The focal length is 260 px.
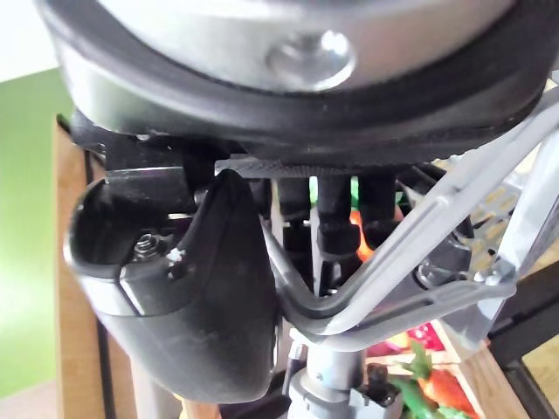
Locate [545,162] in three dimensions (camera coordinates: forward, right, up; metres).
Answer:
(0.108, 0.108, 0.021)

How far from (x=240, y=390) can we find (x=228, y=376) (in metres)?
0.01

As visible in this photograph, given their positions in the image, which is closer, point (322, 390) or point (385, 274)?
point (385, 274)

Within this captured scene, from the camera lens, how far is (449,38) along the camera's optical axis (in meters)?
0.04

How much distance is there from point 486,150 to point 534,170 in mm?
51

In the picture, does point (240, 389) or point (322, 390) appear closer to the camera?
point (240, 389)

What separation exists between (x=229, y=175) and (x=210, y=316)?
3.2 cm

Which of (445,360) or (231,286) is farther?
(445,360)

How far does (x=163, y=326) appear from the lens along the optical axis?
5.2cm

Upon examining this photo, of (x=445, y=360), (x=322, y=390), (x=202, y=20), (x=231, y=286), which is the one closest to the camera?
(x=202, y=20)

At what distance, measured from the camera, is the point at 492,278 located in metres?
0.14

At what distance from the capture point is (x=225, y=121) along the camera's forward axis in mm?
46

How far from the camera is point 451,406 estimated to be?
0.40 metres

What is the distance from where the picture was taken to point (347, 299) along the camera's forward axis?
86mm

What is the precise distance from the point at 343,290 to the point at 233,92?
2.72 inches

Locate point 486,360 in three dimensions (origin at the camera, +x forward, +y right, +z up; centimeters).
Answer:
(38.2, 29.4, -21.6)

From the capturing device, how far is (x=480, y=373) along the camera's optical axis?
37.6cm

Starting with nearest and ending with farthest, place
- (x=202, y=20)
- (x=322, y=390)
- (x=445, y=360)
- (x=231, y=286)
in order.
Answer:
1. (x=202, y=20)
2. (x=231, y=286)
3. (x=322, y=390)
4. (x=445, y=360)

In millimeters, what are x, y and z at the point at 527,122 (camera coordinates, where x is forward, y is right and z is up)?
(77, 72, 27)

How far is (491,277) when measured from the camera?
0.445 ft

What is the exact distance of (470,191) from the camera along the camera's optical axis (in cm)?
7.8

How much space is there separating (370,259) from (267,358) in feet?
0.15

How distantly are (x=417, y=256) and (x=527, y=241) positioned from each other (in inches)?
3.32
